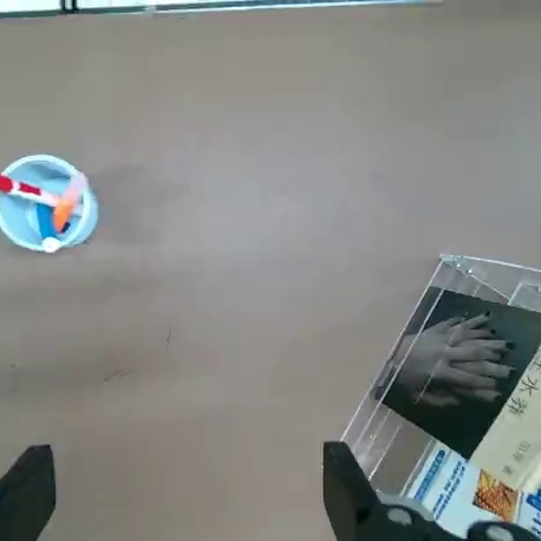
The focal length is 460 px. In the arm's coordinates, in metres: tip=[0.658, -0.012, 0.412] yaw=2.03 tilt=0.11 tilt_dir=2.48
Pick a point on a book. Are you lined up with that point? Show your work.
Book: pixel (471, 376)
Spot straight below the gripper: (177, 308)
Offset right in the picture ≈ 0.309 m
Offset up in the picture ≈ -0.066 m
Picture right, in the arm's axes = (cos(yaw), sin(yaw)) = (cos(2.03), sin(2.03)) = (-0.443, 0.896)
Picture up, in the arm's axes = (-sin(yaw), cos(yaw)) = (-0.896, -0.443)
Move = offset right · picture right + offset up · picture up = 0.309 · (-0.443, 0.896) + (-0.066) · (-0.896, -0.443) = (-0.078, 0.306) m
Goal = tip + move = (0.658, -0.012) + (-0.078, 0.306) = (0.580, 0.294) m
Length of the move = √((-0.078)² + 0.306²) = 0.316 m
Lined up (within 0.02 m)? 0.316 ≥ 0.02, so no
